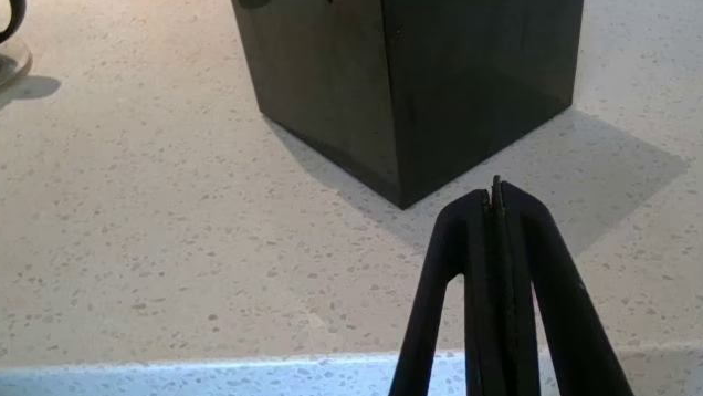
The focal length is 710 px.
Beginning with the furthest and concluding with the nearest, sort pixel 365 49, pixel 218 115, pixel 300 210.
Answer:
1. pixel 218 115
2. pixel 300 210
3. pixel 365 49

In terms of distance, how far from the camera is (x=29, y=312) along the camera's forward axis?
0.323 metres

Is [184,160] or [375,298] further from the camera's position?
[184,160]

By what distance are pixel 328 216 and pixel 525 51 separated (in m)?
0.120

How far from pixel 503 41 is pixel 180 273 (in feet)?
0.579

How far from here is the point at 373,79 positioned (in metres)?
0.298

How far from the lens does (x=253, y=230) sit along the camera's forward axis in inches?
13.50

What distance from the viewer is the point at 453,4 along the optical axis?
0.289 m

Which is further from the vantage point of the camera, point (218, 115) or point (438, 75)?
point (218, 115)

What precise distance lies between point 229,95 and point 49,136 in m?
0.102

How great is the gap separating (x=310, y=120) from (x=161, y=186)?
83 millimetres

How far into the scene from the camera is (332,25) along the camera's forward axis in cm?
30.6

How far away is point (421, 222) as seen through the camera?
13.02 inches

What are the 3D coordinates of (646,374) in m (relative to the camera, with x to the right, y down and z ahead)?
(0.116, 0.069, 0.268)

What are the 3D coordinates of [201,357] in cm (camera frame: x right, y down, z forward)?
(-5.8, 6.3, 29.0)

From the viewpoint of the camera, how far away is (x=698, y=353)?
260 mm

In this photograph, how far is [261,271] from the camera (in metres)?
0.321

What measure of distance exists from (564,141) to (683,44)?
12.7 cm

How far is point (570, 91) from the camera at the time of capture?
372 mm

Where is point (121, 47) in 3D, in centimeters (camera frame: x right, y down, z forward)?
(-14.9, -9.9, 49.9)

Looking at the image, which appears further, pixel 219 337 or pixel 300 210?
pixel 300 210

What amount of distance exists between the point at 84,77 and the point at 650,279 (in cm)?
36.1

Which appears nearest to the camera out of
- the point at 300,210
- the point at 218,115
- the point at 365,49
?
the point at 365,49
